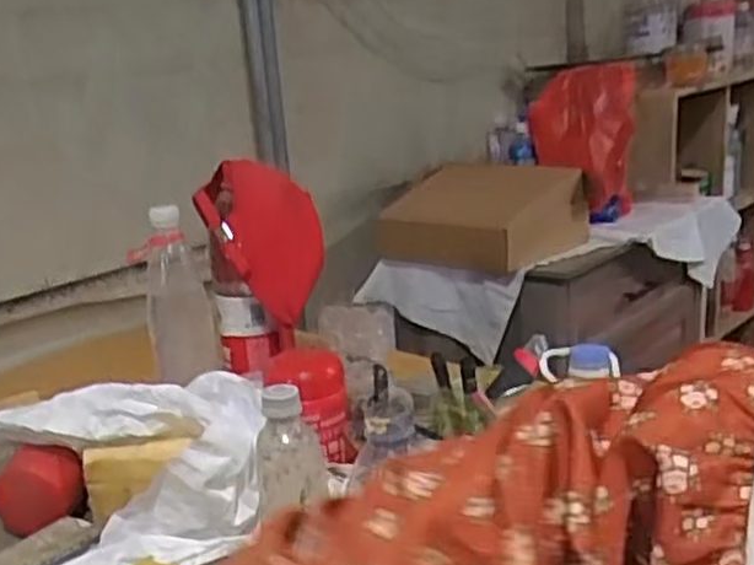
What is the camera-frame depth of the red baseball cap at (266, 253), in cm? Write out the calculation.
Edge pixels: (217, 166), (313, 290)
Actual size across the line of sight ≈ 17.8 cm
Size in pixels = √((313 − 217)² + (290 − 166)²) = 157 px
Focal length ≈ 870 px
Depth = focal length × actual size ÷ size in pixels = 870 × 17.8 ÷ 157 = 98.6 cm
